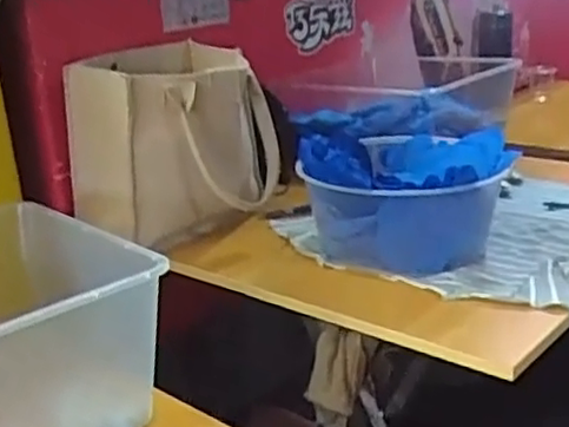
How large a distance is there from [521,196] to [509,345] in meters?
0.398

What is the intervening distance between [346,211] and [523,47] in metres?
1.517

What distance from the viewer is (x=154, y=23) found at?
1038 mm

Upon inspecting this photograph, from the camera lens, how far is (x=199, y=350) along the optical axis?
1.256 metres

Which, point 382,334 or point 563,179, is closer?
point 382,334

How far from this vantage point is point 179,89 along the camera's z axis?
0.835 meters

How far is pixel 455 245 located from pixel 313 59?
0.586m

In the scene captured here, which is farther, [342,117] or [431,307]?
[342,117]

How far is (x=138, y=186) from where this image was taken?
0.890 m

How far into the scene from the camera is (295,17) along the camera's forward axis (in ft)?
4.087

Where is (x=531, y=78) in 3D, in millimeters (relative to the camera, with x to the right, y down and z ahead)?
(576, -314, 1793)

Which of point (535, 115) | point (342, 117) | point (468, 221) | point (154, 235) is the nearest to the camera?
point (468, 221)

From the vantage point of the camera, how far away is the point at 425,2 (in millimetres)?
1518

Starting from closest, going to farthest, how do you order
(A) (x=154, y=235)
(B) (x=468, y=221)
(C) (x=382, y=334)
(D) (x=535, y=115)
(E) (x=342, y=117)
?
(C) (x=382, y=334) < (B) (x=468, y=221) < (A) (x=154, y=235) < (E) (x=342, y=117) < (D) (x=535, y=115)

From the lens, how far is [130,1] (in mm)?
999

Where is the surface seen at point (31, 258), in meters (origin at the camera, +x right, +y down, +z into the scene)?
(-0.273, 0.049, 0.825)

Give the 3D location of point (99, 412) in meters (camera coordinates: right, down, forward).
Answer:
(-0.156, 0.168, 0.648)

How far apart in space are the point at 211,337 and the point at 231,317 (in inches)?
2.04

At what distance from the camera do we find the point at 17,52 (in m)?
0.919

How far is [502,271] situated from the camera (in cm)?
78.5

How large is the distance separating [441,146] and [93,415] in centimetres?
51.2

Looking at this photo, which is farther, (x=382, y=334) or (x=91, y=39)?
(x=91, y=39)

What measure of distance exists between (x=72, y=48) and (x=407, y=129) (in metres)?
0.475
